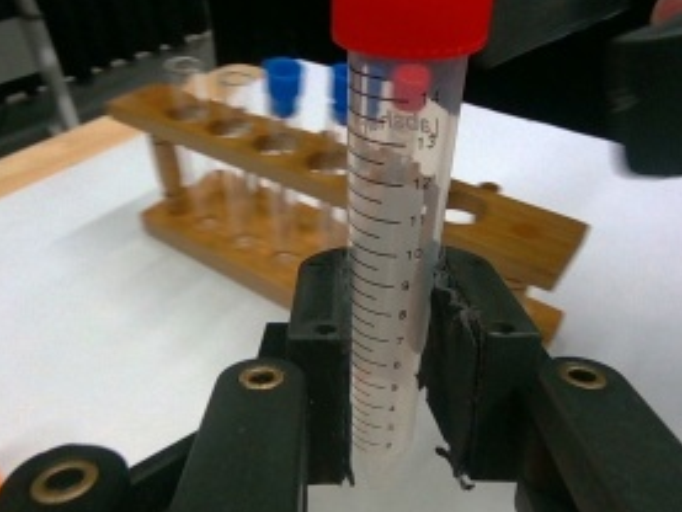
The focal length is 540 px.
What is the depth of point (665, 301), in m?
0.29
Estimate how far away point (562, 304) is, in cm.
28.5
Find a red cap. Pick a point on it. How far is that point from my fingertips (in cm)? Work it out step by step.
Where the fingertips would meet: pixel (385, 312), depth ≈ 11.4 cm
Red cap: pixel (400, 18), depth ≈ 6.1 cm
Ahead = object depth - fingertip depth = 6.1 - 11.4 = -5.3 cm
Right of the fingertips ≈ -0.3 cm
Down from the fingertips ≈ -3.7 cm
Straight-line distance = √(ahead² + right² + down²) = √((-5.3)² + (-0.3)² + (-3.7)²) = 6.5 cm
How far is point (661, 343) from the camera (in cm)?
26.4
